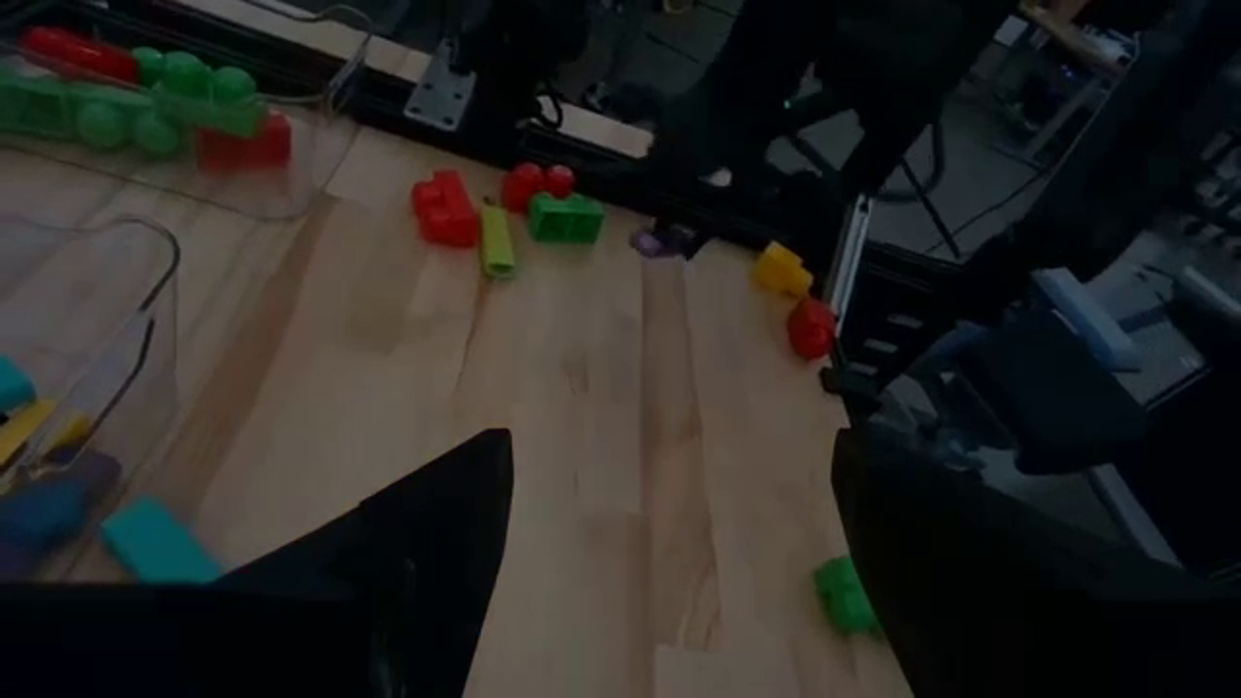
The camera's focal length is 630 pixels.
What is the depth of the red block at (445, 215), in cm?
52.5
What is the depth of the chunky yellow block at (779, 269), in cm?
63.0
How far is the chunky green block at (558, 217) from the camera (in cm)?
56.9
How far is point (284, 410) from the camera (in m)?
0.368
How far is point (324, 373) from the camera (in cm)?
39.5
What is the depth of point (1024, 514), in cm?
7.4
